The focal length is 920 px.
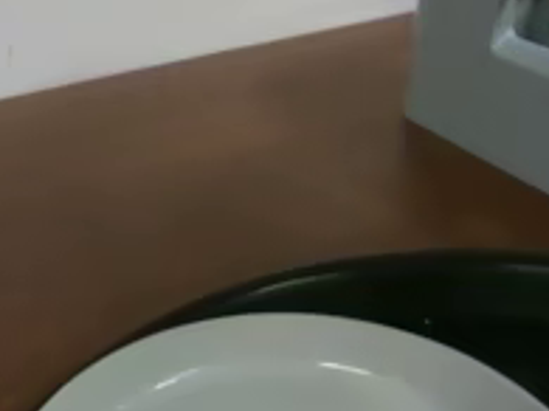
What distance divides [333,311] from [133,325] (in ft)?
0.279

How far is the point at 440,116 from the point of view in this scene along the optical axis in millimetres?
547

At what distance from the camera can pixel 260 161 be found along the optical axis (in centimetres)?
52.9

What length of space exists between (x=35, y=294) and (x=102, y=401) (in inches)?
4.21

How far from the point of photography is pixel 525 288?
40.3 cm

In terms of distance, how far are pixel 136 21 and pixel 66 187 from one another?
0.178 m

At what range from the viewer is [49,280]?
42.8cm

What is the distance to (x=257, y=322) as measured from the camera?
0.358 meters

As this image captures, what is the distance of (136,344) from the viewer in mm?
343

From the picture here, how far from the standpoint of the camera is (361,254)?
1.471 ft

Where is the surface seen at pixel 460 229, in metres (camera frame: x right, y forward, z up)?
(0.085, 0.466, -0.011)

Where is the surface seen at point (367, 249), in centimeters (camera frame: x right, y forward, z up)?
(4.1, 45.1, -2.1)

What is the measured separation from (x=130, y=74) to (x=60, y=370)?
0.319m

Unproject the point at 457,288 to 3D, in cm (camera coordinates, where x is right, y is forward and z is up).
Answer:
(7.3, 40.3, -3.4)

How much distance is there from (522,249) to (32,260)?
0.752ft

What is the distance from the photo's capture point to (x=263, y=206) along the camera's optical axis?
48.5 centimetres

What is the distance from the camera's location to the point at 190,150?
54.4 centimetres
